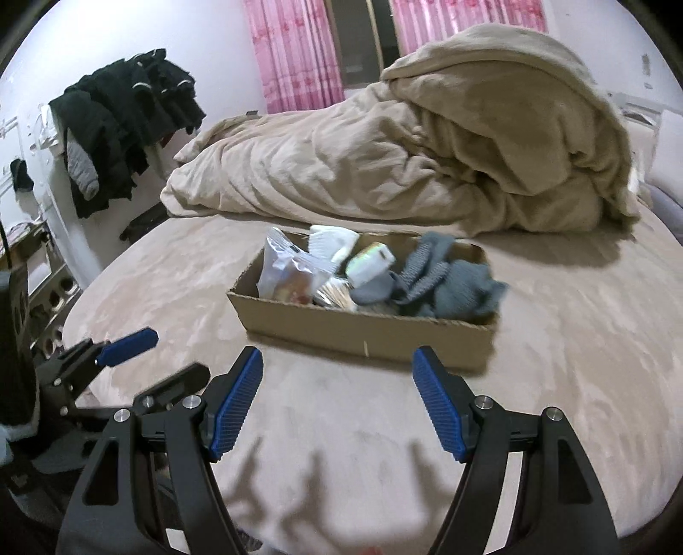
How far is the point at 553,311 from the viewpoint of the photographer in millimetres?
241

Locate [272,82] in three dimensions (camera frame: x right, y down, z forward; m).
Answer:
(-0.702, -2.170, 2.225)

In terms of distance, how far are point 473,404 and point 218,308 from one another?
331 millimetres

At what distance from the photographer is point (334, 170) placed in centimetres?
41.1

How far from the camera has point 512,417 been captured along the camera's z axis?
0.069 metres

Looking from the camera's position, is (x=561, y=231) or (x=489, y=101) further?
(x=561, y=231)

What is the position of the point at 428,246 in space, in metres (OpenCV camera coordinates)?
(0.095, -0.035, 0.262)

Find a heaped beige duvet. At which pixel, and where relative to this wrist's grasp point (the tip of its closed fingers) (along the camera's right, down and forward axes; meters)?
[409, 149], offset (0.120, -0.255, 0.261)

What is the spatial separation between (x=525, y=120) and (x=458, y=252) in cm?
20.2

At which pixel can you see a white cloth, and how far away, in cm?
(331, 240), 28.9 cm

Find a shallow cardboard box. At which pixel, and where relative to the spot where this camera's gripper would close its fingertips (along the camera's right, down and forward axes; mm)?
(371, 331), offset (27, 5, 84)

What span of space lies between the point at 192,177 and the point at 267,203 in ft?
1.032

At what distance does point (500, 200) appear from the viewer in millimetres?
353

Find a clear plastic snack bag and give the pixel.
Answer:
[283,273]

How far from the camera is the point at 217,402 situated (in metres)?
0.077

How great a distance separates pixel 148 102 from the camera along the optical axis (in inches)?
39.34

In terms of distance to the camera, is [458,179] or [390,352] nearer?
[390,352]

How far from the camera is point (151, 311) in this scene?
0.350m

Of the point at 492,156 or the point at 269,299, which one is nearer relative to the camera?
the point at 269,299

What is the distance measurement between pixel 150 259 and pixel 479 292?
63.3 cm

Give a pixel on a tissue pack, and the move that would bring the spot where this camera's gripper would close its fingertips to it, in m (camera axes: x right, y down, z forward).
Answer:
(369, 263), offset (0.028, -0.052, 0.112)

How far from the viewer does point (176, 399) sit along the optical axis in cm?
11.6
